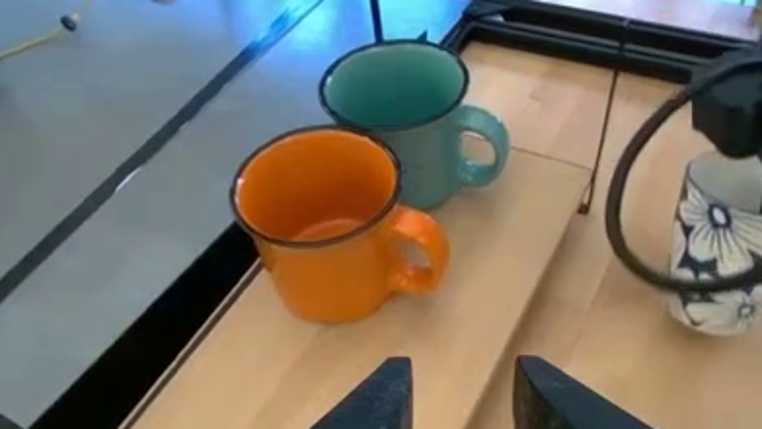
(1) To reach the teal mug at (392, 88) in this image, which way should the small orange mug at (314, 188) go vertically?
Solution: up
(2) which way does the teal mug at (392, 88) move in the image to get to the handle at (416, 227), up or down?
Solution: down
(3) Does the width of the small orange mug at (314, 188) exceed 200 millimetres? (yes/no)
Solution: no
